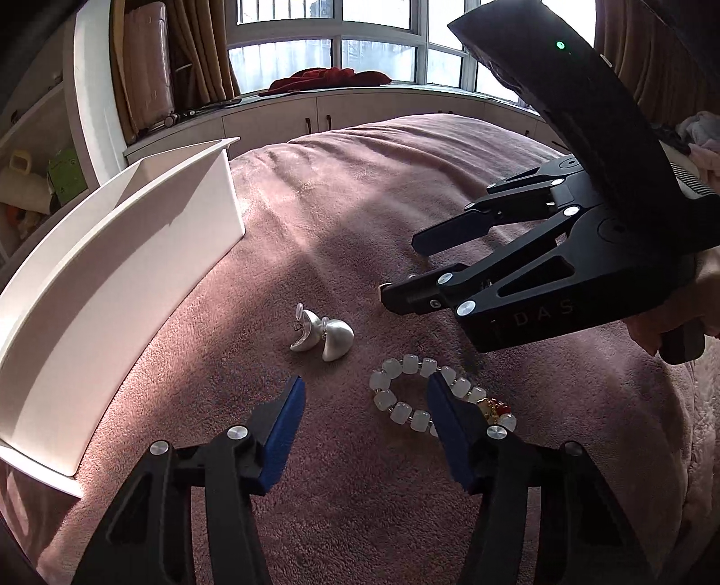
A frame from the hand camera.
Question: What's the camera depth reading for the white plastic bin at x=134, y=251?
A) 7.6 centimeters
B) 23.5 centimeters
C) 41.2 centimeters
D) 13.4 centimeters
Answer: D

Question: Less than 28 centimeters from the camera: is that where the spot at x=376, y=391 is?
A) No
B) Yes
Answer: B

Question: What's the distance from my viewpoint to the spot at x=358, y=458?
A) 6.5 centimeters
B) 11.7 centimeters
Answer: B

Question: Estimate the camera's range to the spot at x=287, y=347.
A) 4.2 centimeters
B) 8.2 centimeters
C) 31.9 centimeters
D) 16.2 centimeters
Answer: D

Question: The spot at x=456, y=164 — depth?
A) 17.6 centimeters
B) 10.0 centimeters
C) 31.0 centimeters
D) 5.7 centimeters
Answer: C

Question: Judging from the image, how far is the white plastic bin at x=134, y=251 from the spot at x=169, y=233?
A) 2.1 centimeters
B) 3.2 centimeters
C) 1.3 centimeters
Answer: B

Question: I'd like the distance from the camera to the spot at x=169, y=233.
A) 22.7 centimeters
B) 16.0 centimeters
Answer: B

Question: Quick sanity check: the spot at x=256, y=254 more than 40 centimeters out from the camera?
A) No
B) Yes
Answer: A

